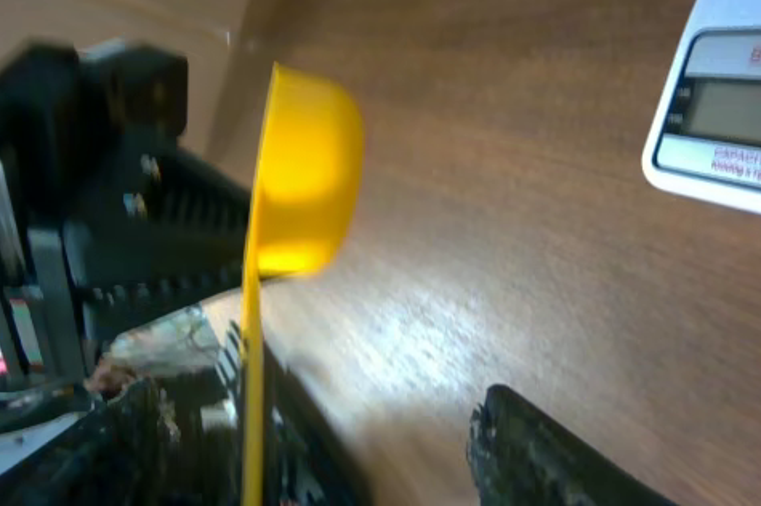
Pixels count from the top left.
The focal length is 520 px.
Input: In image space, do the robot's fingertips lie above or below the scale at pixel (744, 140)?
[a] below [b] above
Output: [a]
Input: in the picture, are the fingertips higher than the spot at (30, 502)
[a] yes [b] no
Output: [a]
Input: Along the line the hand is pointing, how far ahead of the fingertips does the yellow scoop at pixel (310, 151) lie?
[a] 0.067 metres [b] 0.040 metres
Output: [a]
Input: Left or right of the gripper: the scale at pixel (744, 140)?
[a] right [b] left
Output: [a]
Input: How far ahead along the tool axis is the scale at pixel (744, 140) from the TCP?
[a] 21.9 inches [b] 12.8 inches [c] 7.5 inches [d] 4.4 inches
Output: [d]
